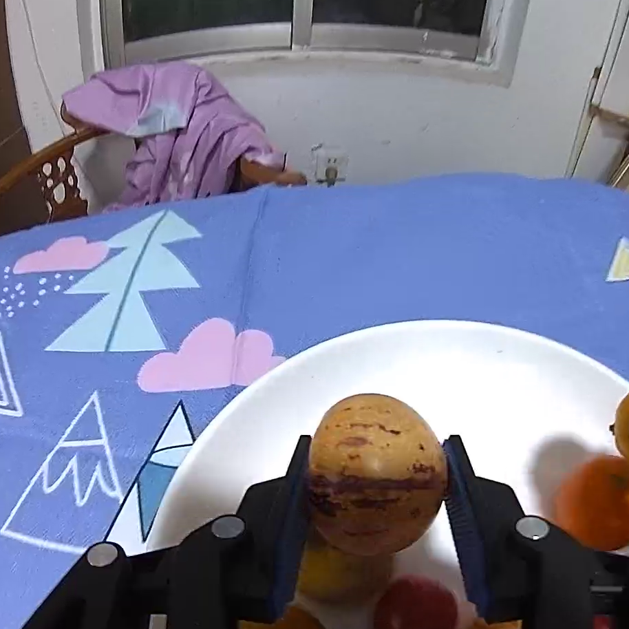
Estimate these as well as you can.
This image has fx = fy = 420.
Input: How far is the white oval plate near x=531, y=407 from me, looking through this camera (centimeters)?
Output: 20.9 cm
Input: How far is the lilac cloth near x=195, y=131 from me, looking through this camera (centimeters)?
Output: 66.9 cm
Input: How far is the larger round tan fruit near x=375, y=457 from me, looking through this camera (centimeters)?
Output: 9.7 cm
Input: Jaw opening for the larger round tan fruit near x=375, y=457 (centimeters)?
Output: 3.5 cm
